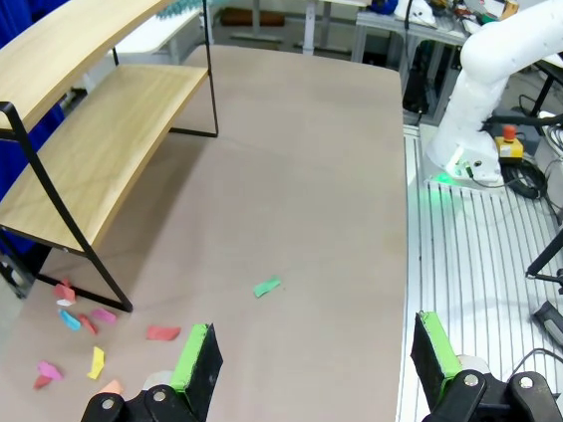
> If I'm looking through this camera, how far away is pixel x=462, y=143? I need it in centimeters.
82.3cm
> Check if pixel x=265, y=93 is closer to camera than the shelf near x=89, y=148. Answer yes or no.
No
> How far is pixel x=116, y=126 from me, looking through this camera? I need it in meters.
0.510m
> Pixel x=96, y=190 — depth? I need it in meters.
0.427m
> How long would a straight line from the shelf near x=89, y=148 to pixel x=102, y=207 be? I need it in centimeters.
12.7cm
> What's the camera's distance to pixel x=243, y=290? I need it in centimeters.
52.5cm
